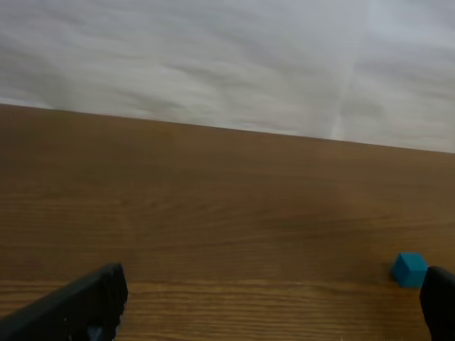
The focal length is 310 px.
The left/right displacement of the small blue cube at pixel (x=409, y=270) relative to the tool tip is 13.9 cm to the right.
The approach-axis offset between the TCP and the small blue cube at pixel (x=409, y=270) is 18.6 cm.
